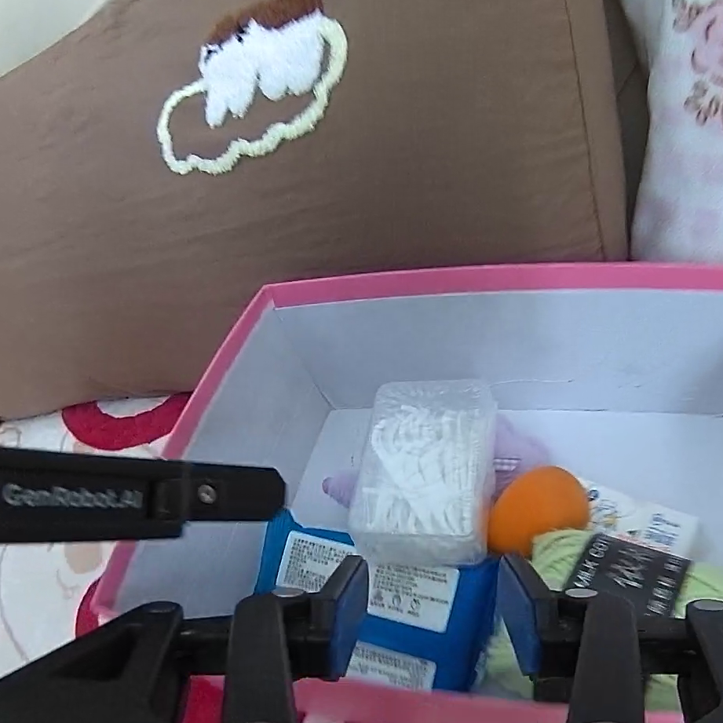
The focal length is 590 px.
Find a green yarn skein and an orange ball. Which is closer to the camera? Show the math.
Green yarn skein: at (556, 551), depth ≈ 21.4 cm
Orange ball: at (543, 502), depth ≈ 24.2 cm
Depths: 21.4 < 24.2
Closer to the camera: green yarn skein
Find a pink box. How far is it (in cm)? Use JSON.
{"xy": [678, 388], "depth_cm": 29.6}
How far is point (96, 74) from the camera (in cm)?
32.4
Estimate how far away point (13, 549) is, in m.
0.367
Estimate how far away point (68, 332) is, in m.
0.397
